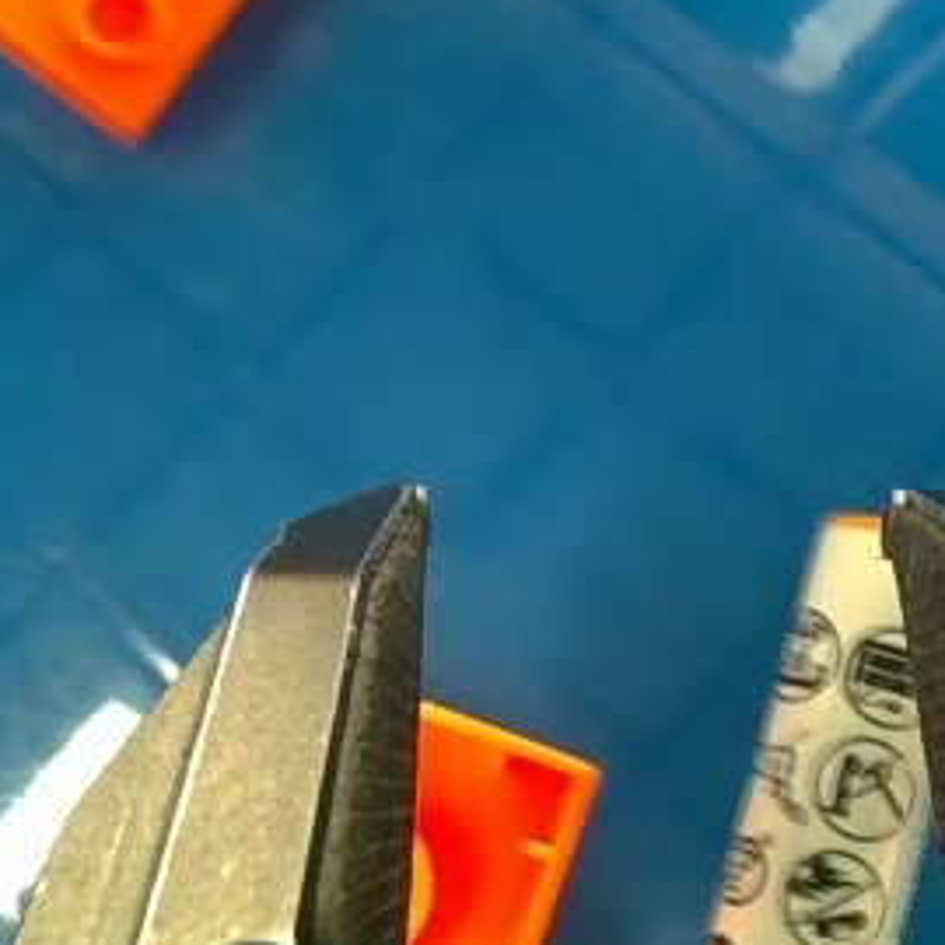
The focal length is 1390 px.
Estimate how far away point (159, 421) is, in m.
0.13
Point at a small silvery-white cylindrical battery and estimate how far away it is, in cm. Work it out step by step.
Position in the image: (824, 827)
Opposite edges: (744, 810), (918, 853)
Apparent size = √((918 − 744)² + (853 − 810)²) = 179 px
True size ≈ 1.4 cm
Distance from the camera = focal length × true size ÷ apparent size = 1390 × 1.4 ÷ 179 = 10.9 cm
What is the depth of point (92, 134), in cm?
14.3
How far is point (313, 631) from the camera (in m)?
0.08
